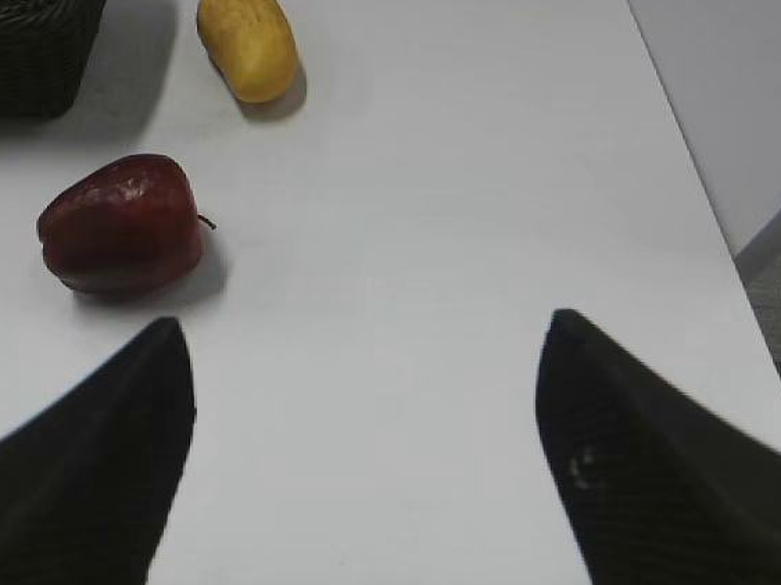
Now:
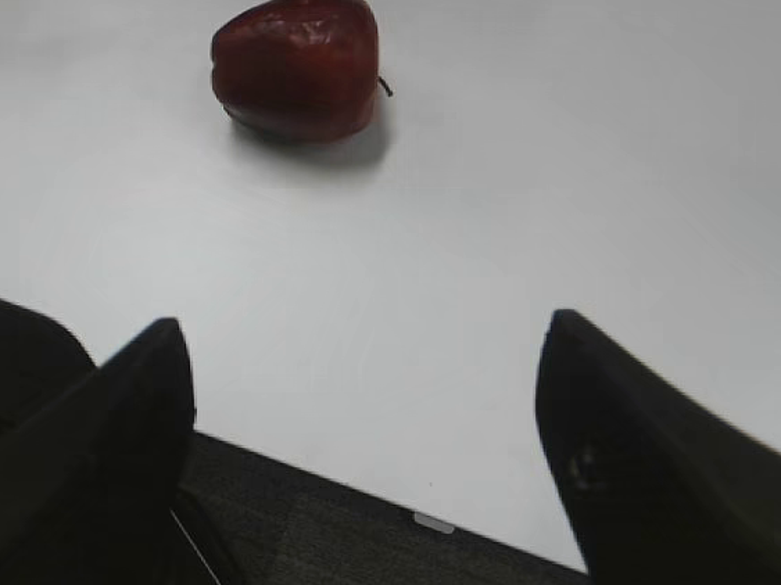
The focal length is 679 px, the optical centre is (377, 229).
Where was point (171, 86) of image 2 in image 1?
[5, 279]
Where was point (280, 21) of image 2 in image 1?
[95, 189]
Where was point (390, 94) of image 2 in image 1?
[214, 228]
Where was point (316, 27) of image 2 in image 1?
[129, 185]
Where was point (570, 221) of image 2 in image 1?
[401, 295]
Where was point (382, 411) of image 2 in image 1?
[276, 513]
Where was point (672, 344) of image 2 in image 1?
[514, 371]
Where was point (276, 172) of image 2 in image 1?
[125, 327]
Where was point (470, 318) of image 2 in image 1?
[337, 402]
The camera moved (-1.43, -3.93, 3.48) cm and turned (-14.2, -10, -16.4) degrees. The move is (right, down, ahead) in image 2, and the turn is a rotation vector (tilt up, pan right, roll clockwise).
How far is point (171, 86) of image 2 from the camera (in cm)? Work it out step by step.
Same point in image 1: (5, 279)
Lens distortion: small
Without the rotation = (5, 279) rotated by (14.2, 10, 16.4) degrees = (162, 27)
Shift in y = 27 - 86 = -59 px
Pixels from centre = 27 - 229 = -202 px
Depth = (focal length * move down - pixels from centre * move ahead) / shift = (679 * (-3.93) - (-202) * 3.48) / (-59) = (-2668.47 - (-702.96)) / (-59) = -1965.51 / (-59) = 33.3 cm
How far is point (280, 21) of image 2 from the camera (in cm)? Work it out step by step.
Same point in image 1: (95, 189)
Lens distortion: small
Without the rotation = (95, 189) rotated by (14.2, 10, 16.4) degrees = (259, -41)
Shift in y = -41 - 21 = -62 px
Pixels from centre = -41 - 229 = -270 px
Depth = (focal length * move down - pixels from centre * move ahead) / shift = (679 * (-3.93) - (-270) * 3.48) / (-62) = (-2668.47 - (-939.6)) / (-62) = -1728.87 / (-62) = 27.9 cm
